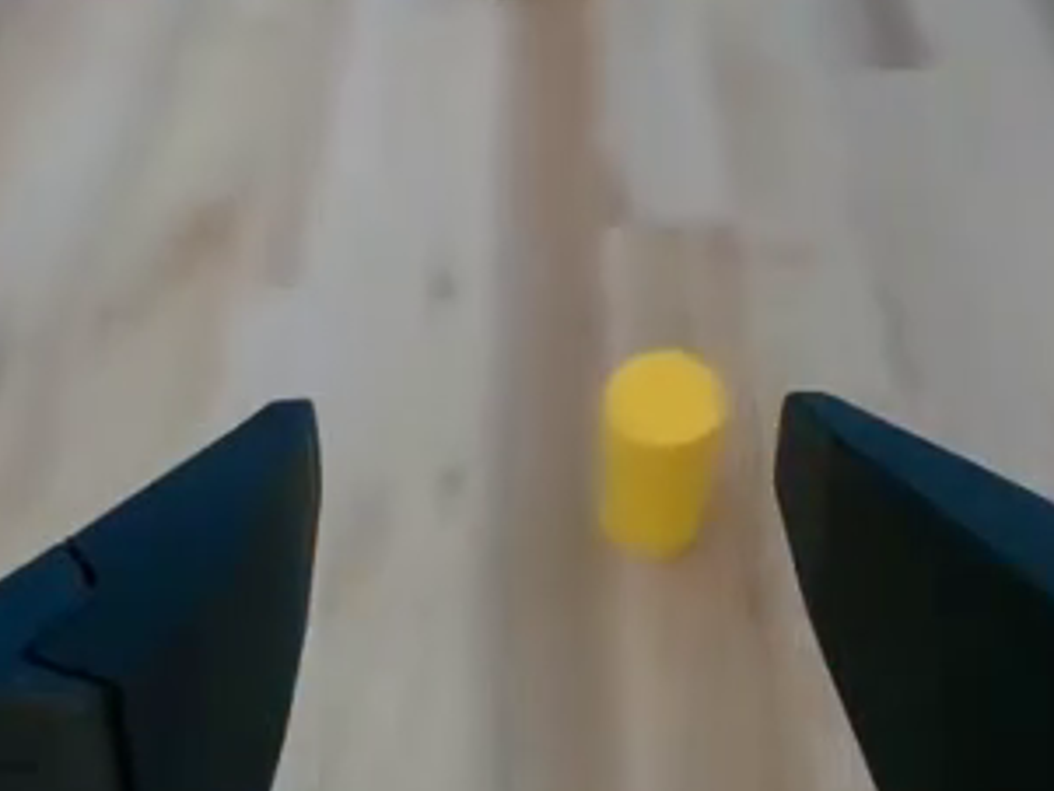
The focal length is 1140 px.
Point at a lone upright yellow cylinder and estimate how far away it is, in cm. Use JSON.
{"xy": [660, 446], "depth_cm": 27.7}
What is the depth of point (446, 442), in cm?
35.1
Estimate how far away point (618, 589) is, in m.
0.32
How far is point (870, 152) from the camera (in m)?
0.42
